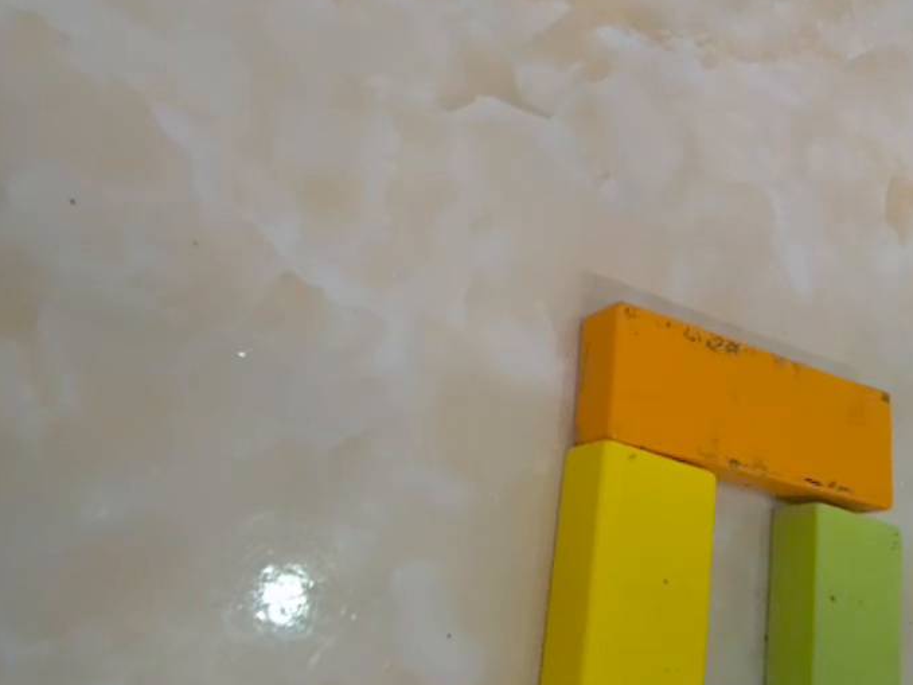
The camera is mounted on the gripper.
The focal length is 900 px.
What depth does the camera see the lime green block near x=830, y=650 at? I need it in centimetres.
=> About 20.1 centimetres
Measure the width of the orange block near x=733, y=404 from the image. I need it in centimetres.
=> About 3.0 centimetres
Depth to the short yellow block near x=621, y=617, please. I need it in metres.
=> About 0.174 metres
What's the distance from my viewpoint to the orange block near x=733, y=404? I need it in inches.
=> About 7.8 inches
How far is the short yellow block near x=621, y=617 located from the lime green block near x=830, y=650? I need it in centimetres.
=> About 5.8 centimetres
